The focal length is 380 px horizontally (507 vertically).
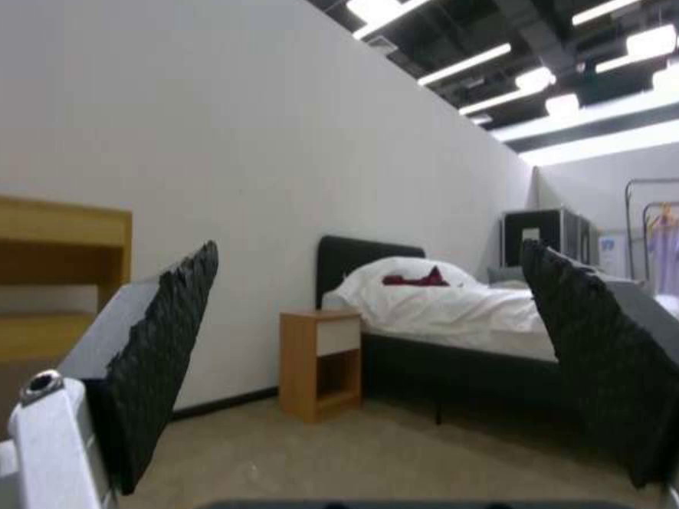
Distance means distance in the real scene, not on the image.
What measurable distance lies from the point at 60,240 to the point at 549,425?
236.1 centimetres

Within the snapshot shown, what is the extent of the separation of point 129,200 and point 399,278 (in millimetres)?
1620

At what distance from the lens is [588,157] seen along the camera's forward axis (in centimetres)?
556.0

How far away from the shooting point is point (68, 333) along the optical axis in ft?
4.31

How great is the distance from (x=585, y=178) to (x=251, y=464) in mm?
5898

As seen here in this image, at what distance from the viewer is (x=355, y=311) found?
2.34 m

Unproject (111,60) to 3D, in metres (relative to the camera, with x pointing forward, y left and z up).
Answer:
(1.849, 1.128, 0.719)

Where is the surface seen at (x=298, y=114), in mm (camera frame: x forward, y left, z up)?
(2679, 293, 748)

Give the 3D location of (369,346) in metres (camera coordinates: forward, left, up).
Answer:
(2.394, -0.189, -0.445)

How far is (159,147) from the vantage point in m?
2.01

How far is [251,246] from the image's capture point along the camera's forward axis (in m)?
2.40

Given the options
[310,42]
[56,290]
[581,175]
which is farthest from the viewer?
[581,175]

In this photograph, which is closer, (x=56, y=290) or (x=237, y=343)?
(x=56, y=290)

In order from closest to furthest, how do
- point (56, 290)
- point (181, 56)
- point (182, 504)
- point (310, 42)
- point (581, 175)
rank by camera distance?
point (182, 504)
point (56, 290)
point (181, 56)
point (310, 42)
point (581, 175)

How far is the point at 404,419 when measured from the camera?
6.937ft

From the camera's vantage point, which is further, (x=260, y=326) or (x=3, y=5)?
(x=260, y=326)

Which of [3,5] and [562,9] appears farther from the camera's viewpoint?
[562,9]

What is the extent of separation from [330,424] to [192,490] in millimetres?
814

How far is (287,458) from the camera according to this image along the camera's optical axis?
5.365 ft

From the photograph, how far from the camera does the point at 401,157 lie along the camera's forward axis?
11.594ft

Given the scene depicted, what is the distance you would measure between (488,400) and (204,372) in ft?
5.15

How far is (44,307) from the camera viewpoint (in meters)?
1.63

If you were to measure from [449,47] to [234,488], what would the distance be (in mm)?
6602
